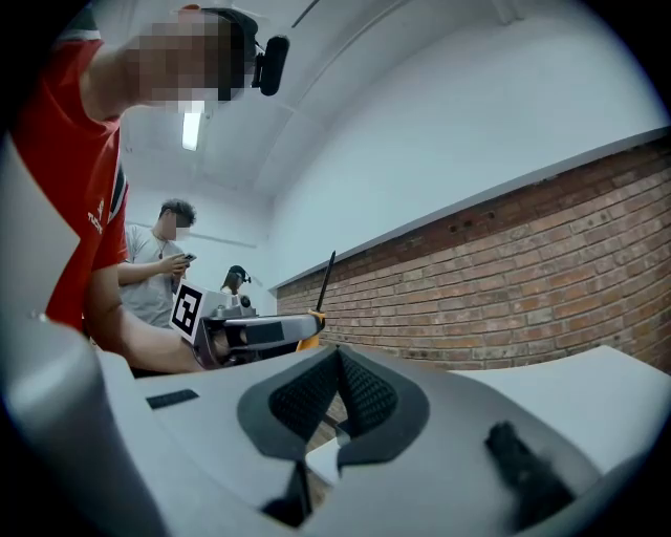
the spot at (407, 212) camera range: 751 millimeters
the spot at (478, 291) z distance from camera: 553 millimeters
measured depth of the spot at (474, 193): 500 millimeters
the spot at (411, 202) depth (from camera): 736 millimeters
